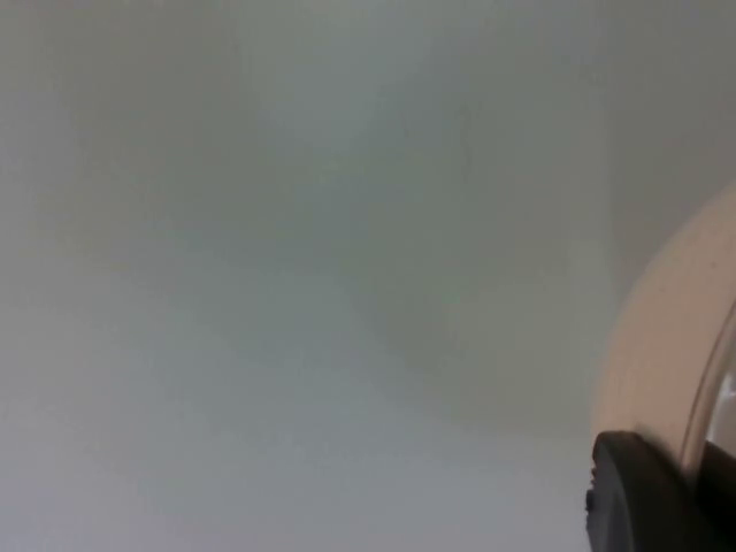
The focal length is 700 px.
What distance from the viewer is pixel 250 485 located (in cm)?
23.3

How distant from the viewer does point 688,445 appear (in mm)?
110

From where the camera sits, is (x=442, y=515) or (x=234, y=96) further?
(x=442, y=515)

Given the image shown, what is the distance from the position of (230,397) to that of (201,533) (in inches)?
1.83

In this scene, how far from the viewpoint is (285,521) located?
0.773 ft

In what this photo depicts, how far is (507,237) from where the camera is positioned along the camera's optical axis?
0.230 metres

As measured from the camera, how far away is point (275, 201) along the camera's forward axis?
221 mm

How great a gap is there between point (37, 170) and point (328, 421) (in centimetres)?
11.8

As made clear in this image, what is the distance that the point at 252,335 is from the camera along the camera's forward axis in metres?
0.226

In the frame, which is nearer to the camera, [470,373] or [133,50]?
[133,50]

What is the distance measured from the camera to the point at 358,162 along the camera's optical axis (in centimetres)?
22.2

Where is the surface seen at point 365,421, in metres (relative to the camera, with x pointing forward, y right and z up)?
(0.234, -0.002, -0.044)

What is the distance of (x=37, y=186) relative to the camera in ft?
0.702

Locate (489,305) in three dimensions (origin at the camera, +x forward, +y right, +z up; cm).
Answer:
(23.2, 3.8, -0.6)

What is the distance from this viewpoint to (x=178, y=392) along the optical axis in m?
0.226

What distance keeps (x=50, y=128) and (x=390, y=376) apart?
0.129 m

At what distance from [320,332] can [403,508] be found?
67mm

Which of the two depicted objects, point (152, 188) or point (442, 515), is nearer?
point (152, 188)

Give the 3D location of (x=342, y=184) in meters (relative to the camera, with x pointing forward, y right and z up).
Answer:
(0.222, -0.010, 0.033)

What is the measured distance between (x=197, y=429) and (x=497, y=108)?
140mm

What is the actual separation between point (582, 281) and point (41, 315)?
0.565ft
